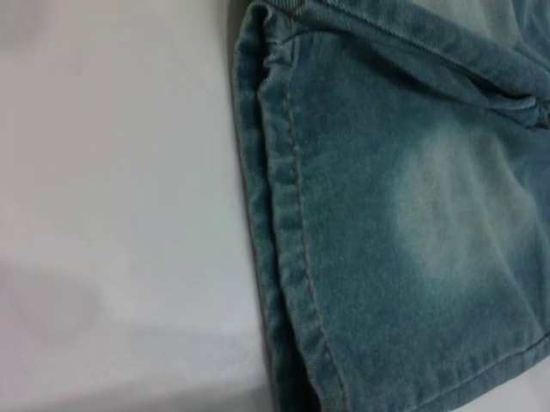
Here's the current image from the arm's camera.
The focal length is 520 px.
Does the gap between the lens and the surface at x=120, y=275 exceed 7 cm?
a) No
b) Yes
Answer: b
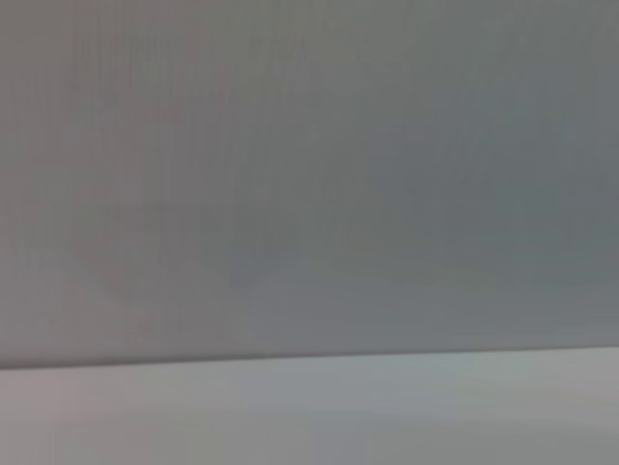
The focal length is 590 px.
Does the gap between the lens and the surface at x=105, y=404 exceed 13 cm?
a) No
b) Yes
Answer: b
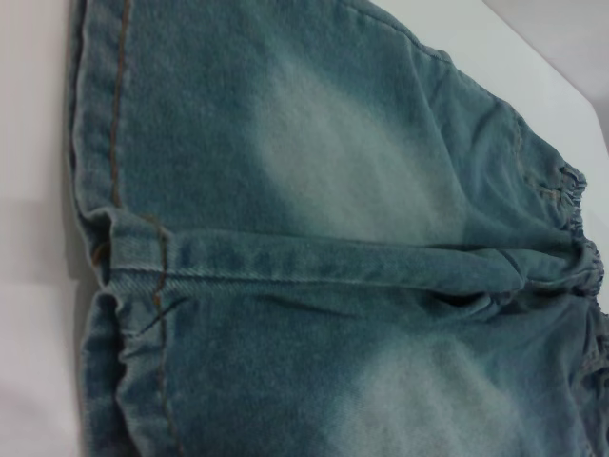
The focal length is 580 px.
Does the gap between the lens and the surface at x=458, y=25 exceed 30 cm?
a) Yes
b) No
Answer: a
